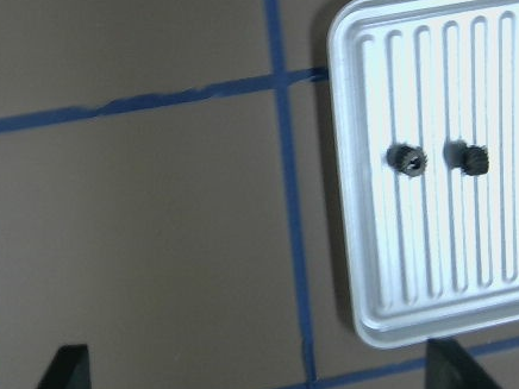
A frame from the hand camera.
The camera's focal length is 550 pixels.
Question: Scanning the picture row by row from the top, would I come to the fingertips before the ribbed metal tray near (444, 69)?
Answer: no

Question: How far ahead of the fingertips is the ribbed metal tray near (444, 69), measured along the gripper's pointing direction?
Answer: approx. 23.8 cm

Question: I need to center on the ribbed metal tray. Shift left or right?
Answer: right

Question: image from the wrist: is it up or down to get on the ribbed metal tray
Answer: up

